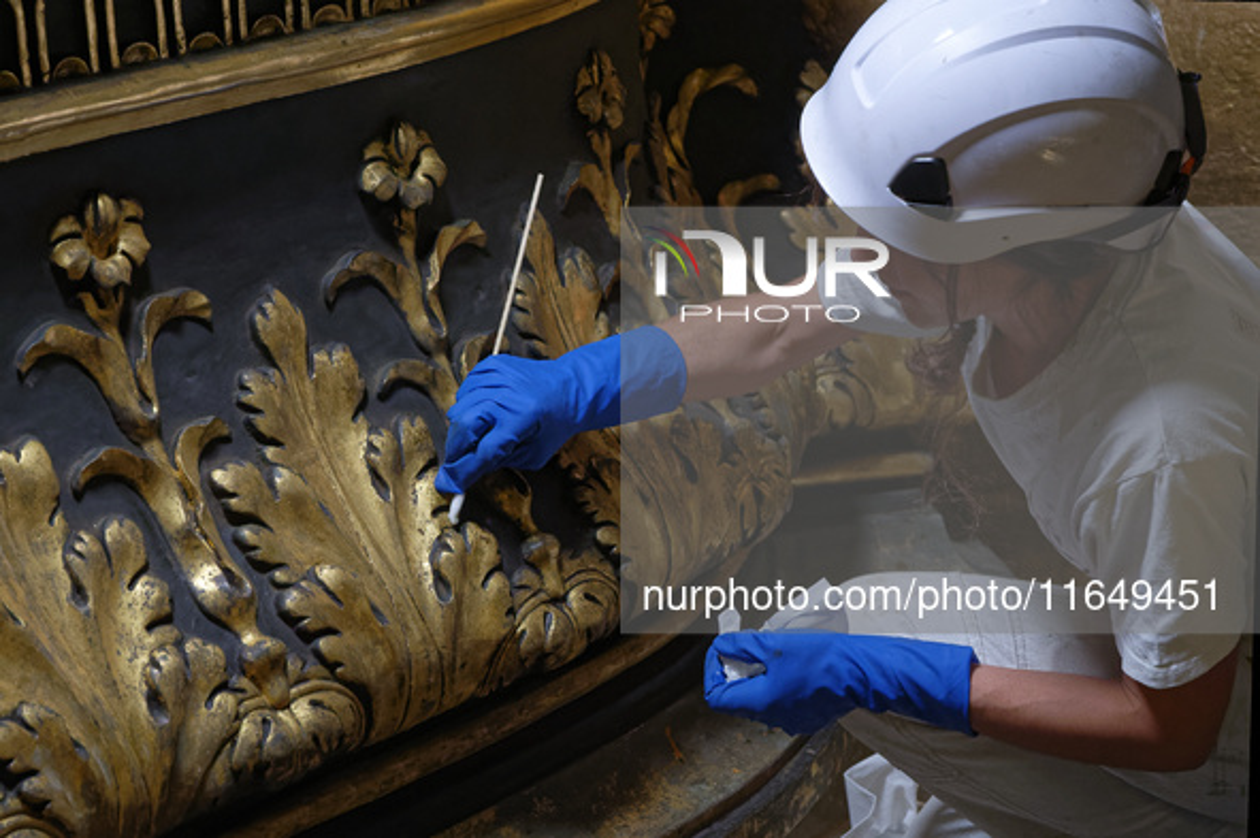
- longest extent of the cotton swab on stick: 0.28 meters
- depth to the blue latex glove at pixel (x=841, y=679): 1.84 meters
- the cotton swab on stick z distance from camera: 1.97 meters
